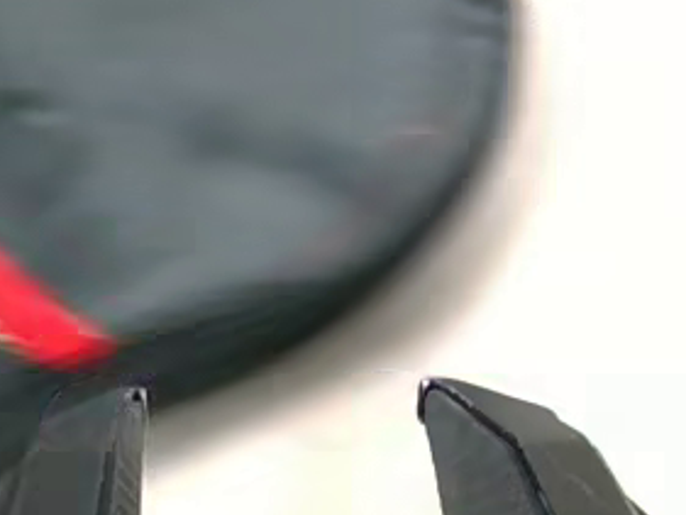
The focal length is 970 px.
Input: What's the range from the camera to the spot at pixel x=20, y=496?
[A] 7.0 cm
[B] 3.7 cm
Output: A
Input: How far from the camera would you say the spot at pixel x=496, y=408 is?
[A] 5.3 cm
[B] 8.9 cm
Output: B
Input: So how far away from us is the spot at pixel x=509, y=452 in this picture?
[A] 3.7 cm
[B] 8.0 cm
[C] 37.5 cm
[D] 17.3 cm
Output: B
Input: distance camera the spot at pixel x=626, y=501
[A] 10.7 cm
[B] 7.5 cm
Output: B
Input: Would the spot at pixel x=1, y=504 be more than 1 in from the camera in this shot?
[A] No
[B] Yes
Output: B
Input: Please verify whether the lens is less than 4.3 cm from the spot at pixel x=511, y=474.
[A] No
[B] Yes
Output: A
